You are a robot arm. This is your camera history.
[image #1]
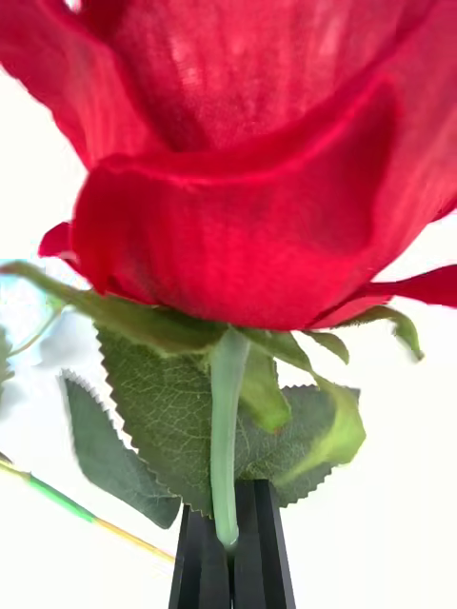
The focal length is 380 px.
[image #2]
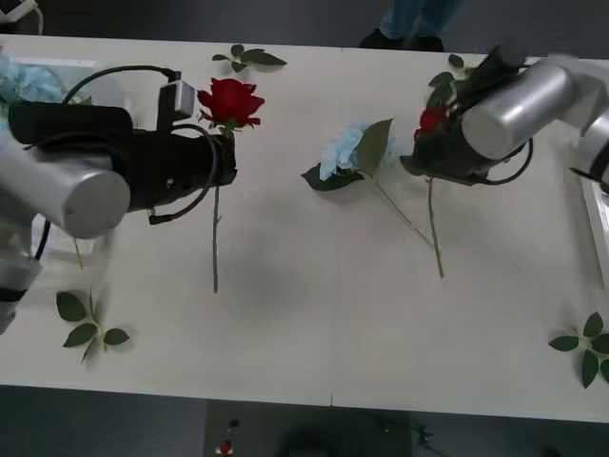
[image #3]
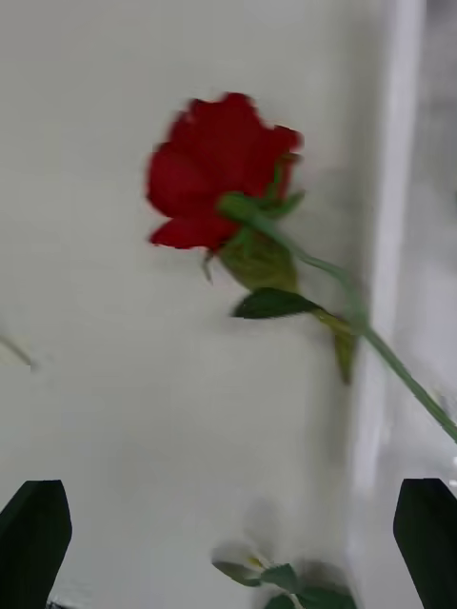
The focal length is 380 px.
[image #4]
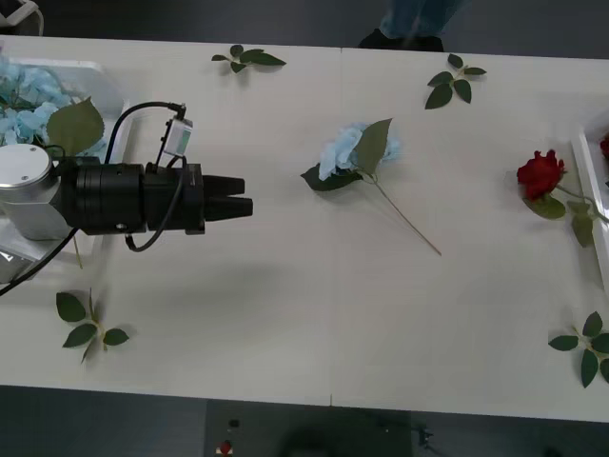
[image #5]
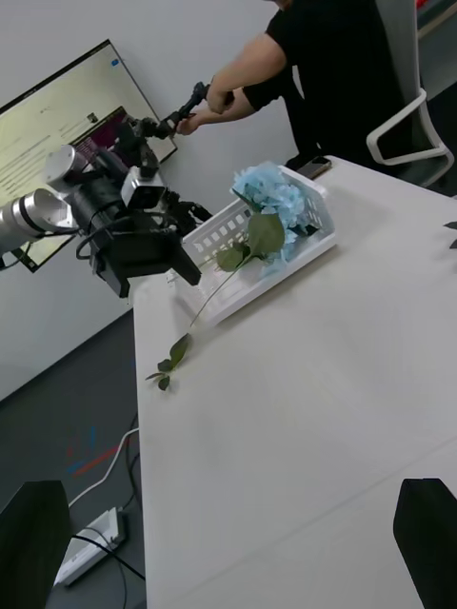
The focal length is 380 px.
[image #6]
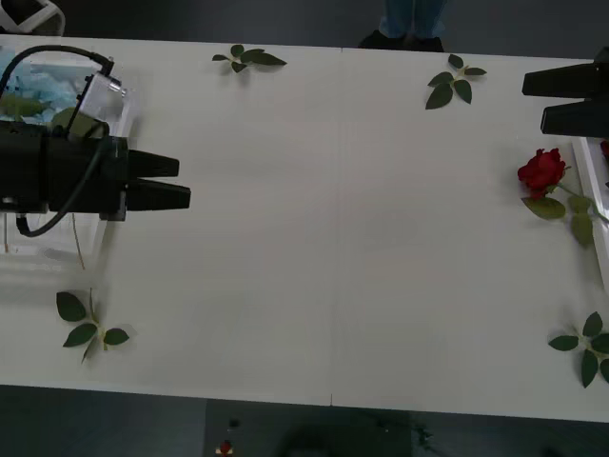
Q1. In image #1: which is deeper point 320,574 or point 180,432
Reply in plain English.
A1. As for point 320,574 and point 180,432, the farther away is point 320,574.

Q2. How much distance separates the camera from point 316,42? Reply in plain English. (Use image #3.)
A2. Point 316,42 is at a depth of 219 millimeters.

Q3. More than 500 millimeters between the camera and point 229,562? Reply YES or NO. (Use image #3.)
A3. NO

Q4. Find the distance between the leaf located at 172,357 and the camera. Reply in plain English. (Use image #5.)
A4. From where the picture was taken, the leaf located at 172,357 is about 801 millimeters away.

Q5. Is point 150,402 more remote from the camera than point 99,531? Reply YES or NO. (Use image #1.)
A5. NO

